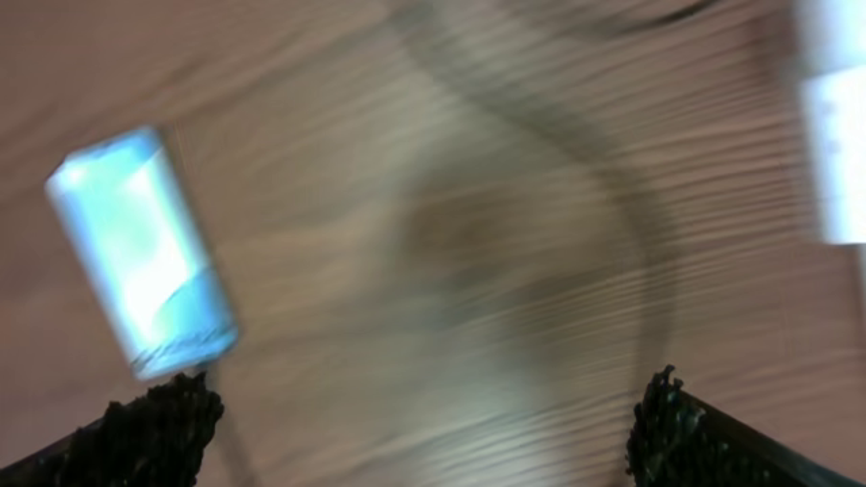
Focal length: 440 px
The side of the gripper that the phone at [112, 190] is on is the left.
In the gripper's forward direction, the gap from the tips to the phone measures 0.21 m.
